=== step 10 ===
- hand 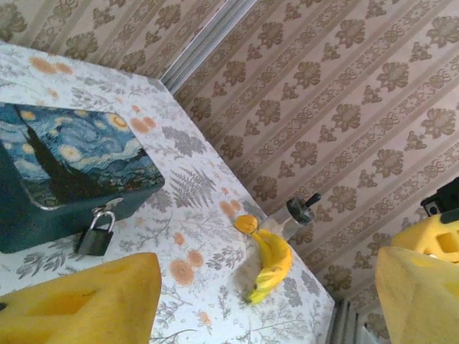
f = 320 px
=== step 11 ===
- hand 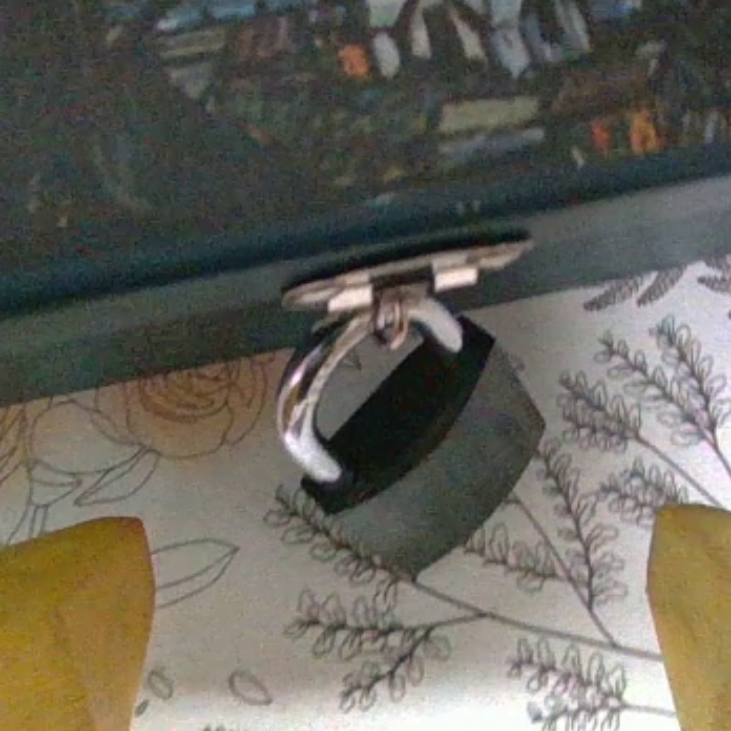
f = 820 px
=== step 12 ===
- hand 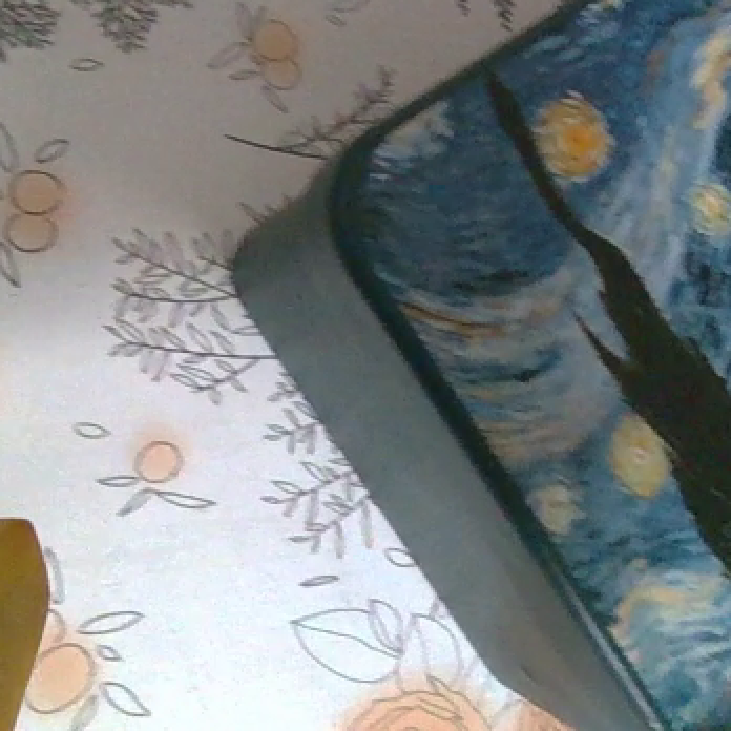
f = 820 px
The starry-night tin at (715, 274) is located 0.07 meters from the end effector's fingertips.
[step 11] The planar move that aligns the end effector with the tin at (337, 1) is 0.01 meters left and 0.06 meters up.
